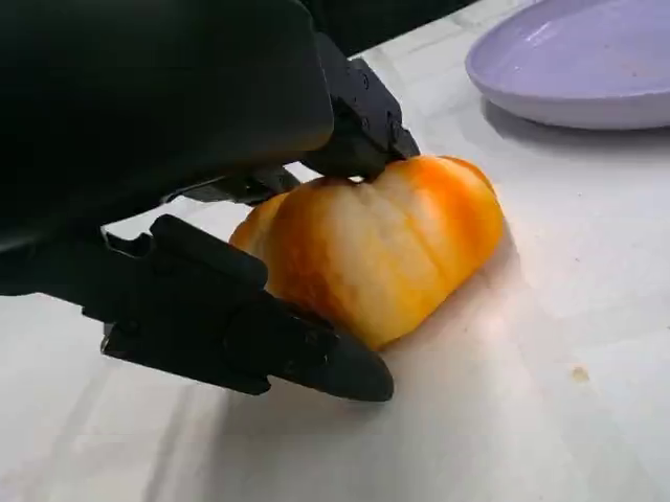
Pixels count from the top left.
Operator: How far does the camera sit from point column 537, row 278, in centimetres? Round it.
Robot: The depth is 15 cm.
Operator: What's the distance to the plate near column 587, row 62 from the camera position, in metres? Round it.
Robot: 0.23 m from the camera.
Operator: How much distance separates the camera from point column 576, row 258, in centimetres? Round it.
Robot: I'd estimate 15 cm.
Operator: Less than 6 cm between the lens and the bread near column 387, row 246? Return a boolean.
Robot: false
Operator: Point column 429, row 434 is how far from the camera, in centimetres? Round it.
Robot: Roughly 12 cm from the viewpoint.
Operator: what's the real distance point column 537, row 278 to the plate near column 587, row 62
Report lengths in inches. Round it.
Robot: It comes to 6 in.
